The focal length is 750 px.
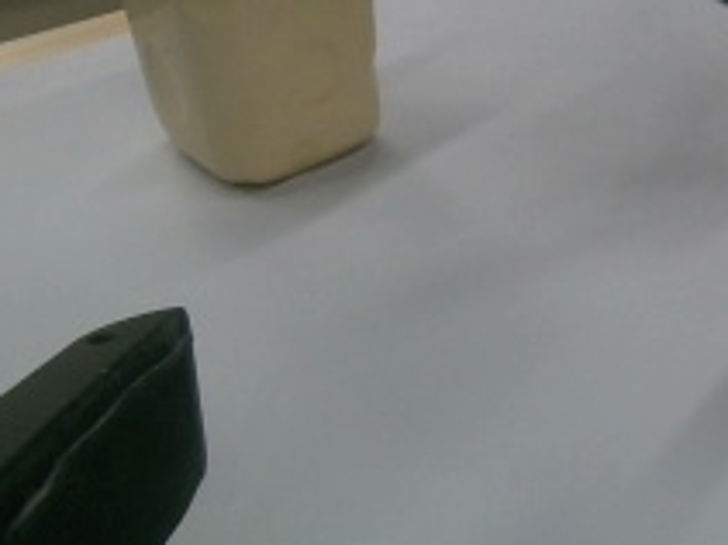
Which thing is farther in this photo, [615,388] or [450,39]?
[450,39]

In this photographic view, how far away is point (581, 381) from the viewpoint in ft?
0.739

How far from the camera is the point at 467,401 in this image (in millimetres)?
223

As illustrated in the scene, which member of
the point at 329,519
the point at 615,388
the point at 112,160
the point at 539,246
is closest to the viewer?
the point at 329,519

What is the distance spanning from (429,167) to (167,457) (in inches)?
10.13

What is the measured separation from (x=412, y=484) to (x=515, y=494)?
1.11 inches

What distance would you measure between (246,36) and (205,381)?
0.125m

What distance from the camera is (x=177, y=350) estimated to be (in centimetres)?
9.0

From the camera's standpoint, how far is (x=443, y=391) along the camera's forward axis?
228 mm

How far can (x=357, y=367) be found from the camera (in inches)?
9.40

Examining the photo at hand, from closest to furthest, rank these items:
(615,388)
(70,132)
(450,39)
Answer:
(615,388) < (70,132) < (450,39)

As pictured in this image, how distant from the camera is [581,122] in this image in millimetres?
353

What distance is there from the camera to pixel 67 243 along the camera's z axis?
0.304 meters

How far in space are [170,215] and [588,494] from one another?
20.0 centimetres

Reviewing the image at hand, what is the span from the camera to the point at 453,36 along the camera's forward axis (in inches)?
17.44

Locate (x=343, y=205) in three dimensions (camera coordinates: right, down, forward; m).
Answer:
(-0.007, -0.027, 0.312)

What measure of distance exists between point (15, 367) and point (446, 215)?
15.9cm

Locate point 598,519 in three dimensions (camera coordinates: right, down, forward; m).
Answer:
(0.061, 0.064, 0.188)

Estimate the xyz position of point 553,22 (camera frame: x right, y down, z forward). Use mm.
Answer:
(117, -154, 452)

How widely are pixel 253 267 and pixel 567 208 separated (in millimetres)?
125

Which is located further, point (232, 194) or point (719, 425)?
point (232, 194)

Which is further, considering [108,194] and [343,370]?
[108,194]

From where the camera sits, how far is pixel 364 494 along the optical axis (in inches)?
7.93
